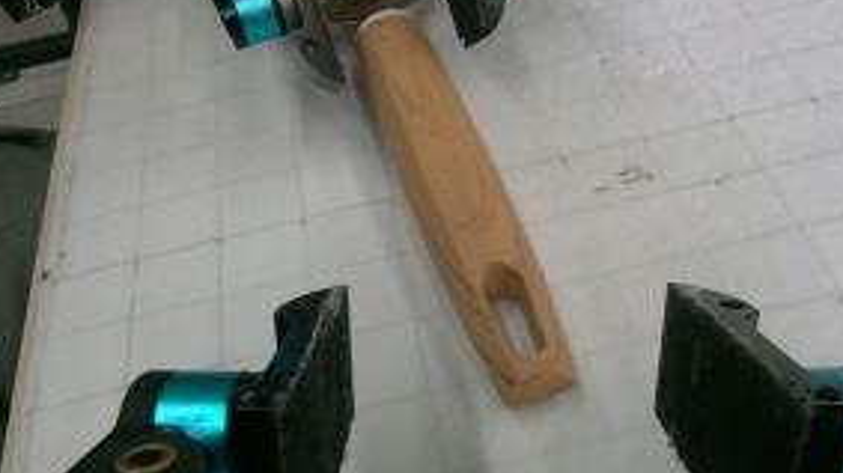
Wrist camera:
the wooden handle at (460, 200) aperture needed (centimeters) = 2.1
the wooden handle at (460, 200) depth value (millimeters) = 149
